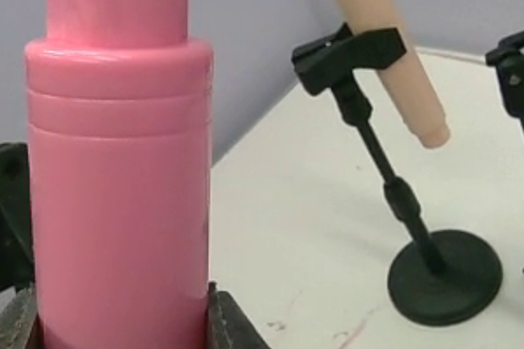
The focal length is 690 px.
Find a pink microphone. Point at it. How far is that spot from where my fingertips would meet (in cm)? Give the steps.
Where the fingertips would meet: at (132, 298), depth ~ 14.9 cm
Pink microphone: at (118, 76), depth ~ 10.5 cm
Forward = object depth - fingertip depth = 10.5 - 14.9 = -4.4 cm
Right of the fingertips ~ 0.0 cm
Down from the fingertips ~ -4.0 cm
Total distance = sqrt(forward**2 + right**2 + down**2) = sqrt((-4.4)**2 + 0.0**2 + (-4.0)**2) = 5.9 cm
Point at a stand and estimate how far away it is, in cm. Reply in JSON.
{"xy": [446, 274], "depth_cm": 67.6}
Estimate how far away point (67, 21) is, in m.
0.109
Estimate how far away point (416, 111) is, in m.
0.539
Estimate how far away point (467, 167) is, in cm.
76.9
